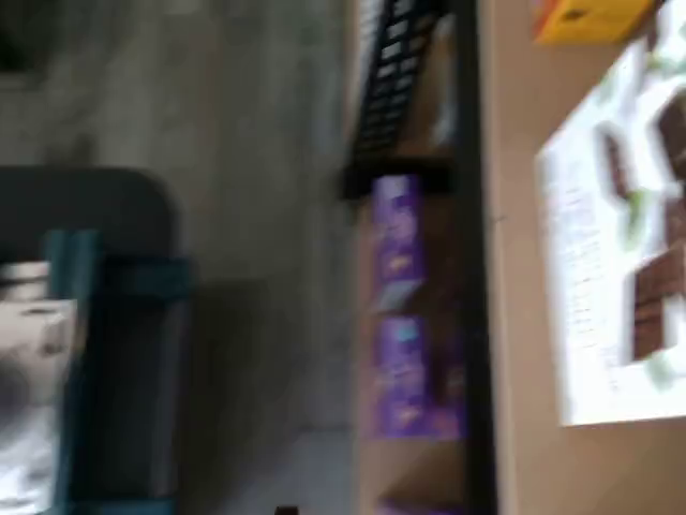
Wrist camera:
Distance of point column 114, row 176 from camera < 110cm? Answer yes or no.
yes

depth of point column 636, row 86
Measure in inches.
10.1in

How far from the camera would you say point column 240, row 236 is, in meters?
1.087m

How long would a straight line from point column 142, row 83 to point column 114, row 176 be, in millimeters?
476mm

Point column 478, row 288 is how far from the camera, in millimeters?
364mm

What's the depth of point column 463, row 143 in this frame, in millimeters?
394mm

